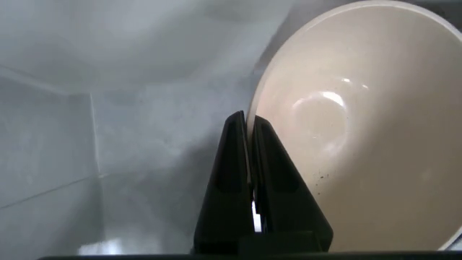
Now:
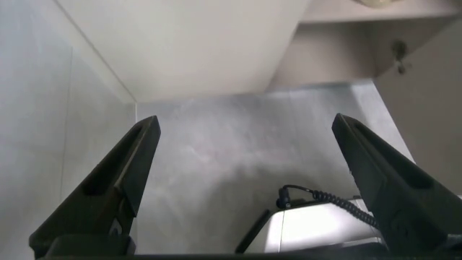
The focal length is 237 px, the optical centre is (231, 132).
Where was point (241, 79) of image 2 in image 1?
[211, 66]
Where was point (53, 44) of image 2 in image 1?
out of view
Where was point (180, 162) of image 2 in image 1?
[147, 156]
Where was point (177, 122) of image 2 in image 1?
[140, 108]
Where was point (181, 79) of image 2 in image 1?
[126, 72]
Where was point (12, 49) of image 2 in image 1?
out of view
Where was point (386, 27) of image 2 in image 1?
out of view
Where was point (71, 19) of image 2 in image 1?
out of view
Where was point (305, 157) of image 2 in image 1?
hidden
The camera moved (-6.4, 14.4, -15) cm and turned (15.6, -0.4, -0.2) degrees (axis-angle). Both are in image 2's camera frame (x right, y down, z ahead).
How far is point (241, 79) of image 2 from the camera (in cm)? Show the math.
Match in image 1: (211, 66)
Lens distortion: small
With the camera's turn undone = (211, 66) rotated by (-15.6, 0.4, 0.2) degrees = (213, 132)
Parallax in y = 132 - 79 = 53 px
Pixels from centre = 132 - 132 = 0 px
Depth = (focal length × move down - pixels from centre × move ahead) / parallax = (237 × 14.4 - 0 × (-15)) / 53 = (3412.8 - 0) / 53 = 3412.8 / 53 = 64.4 cm
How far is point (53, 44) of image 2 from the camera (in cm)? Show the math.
Match in image 1: out of view, so can't triangulate
Estimated depth ≈ 37.1 cm
